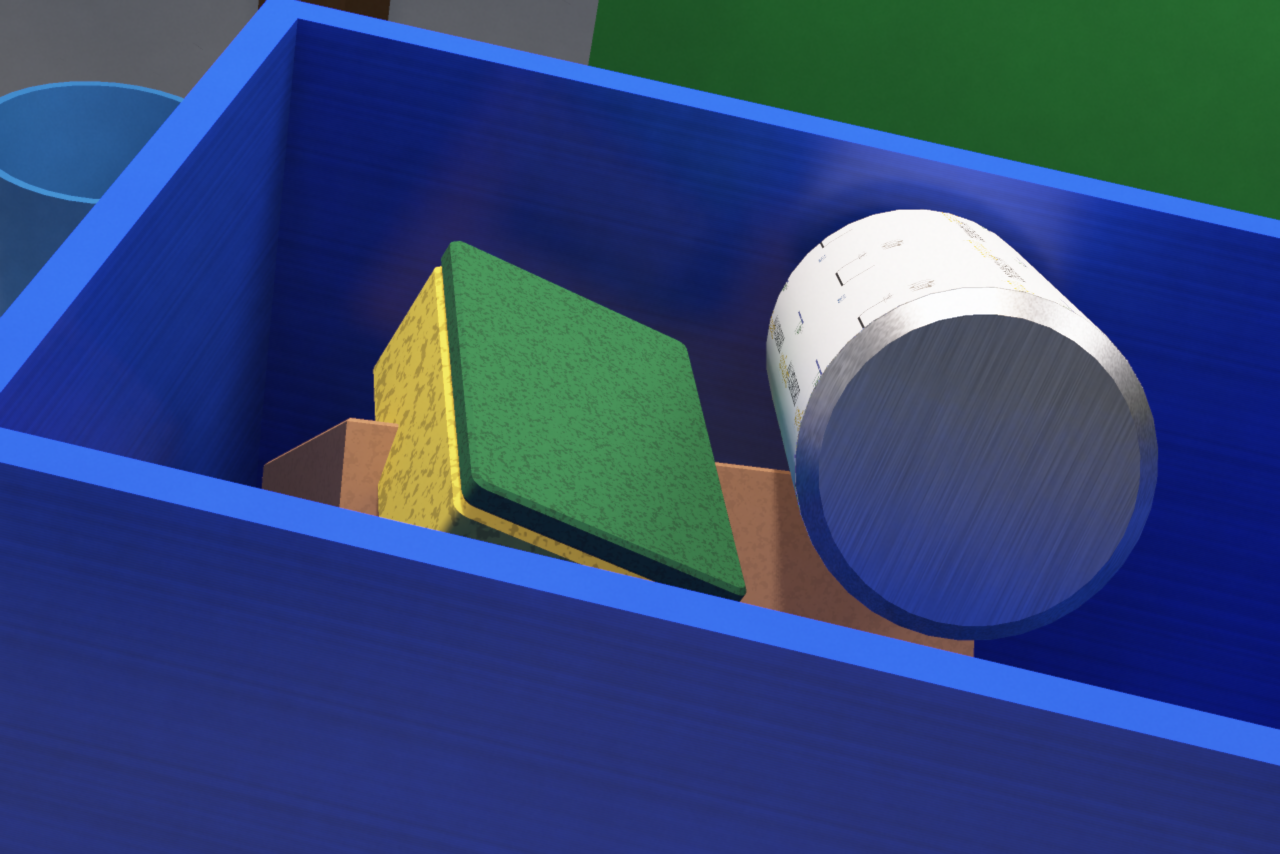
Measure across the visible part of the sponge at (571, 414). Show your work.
Real span: about 7.8 cm
Edge pixels: (374, 368), (711, 448)
Span in the image = sqrt((711 - 374)^2 + (448 - 368)^2) = 346 px
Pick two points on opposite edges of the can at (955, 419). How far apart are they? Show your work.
Real span: about 6.5 cm
Edge pixels: (823, 561), (1067, 300)
Span in the image = sqrt((1067 - 823)^2 + (561 - 300)^2) = 357 px
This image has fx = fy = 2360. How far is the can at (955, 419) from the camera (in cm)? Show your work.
Depth = focal length * real span / span in the image = 2360 * 6.5 / 357 = 43.0 cm
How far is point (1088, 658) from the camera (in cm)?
59.7
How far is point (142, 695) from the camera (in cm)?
40.2
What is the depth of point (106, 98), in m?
0.79
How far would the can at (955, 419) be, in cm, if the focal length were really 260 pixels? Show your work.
Depth = focal length * real span / span in the image = 260 * 6.5 / 357 = 4.7 cm
